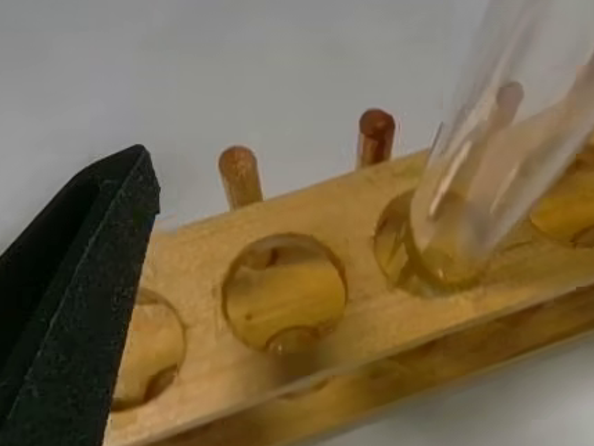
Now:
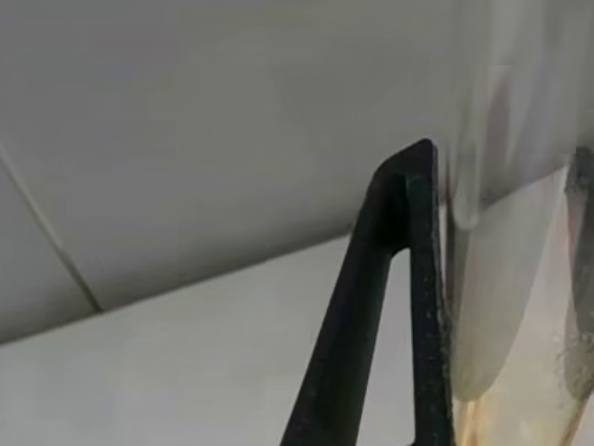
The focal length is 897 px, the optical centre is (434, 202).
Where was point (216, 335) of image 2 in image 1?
out of view
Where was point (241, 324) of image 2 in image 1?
out of view
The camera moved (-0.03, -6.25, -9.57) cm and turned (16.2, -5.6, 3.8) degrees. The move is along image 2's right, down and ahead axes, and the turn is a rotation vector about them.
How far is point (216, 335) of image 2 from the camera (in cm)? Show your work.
In image 1: out of view, so can't triangulate
Depth ≈ 40.6 cm
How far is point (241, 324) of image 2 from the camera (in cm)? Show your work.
In image 1: out of view, so can't triangulate
Depth ≈ 41.0 cm
